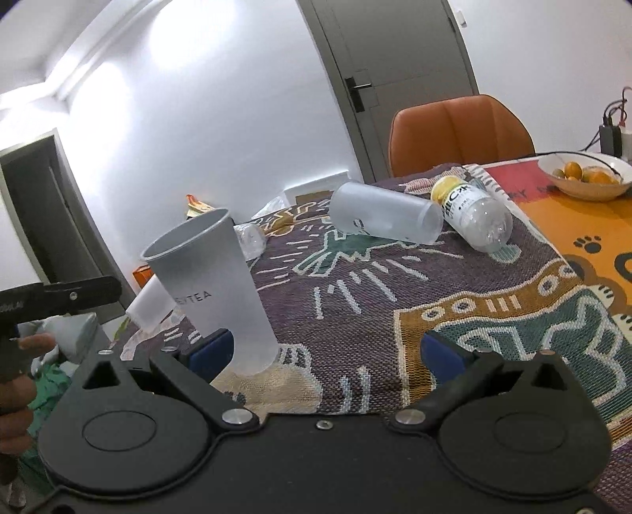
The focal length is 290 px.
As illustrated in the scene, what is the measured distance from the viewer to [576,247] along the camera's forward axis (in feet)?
0.808

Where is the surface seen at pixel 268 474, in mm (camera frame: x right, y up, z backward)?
(-10, -37, -41)

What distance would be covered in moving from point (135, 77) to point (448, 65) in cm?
219.0

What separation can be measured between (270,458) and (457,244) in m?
0.338

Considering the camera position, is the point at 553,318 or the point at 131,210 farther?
the point at 131,210

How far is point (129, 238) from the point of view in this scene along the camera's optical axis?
229.0cm

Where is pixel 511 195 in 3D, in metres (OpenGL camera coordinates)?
(0.312, 0.113, -0.411)

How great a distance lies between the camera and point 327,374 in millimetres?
231

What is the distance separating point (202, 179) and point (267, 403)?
2032 millimetres

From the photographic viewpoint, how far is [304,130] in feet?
5.543

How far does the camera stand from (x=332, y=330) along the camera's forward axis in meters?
0.281

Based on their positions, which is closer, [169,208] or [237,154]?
[237,154]

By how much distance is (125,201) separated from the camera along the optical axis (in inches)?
82.65

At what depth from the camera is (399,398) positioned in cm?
18.9

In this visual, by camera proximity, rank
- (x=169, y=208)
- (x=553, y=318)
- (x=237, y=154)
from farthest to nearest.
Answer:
(x=169, y=208), (x=237, y=154), (x=553, y=318)

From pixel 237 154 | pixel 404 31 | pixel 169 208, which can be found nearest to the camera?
pixel 404 31

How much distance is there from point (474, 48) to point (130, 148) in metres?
2.496

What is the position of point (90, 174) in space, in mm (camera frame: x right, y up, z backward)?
(-2177, 815, -2004)

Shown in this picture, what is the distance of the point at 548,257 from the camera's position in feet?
0.723

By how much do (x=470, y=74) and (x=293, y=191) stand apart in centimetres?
137.1

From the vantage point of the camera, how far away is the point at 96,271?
7.400ft

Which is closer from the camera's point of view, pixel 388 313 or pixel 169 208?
pixel 388 313

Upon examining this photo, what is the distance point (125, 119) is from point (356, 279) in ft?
7.951
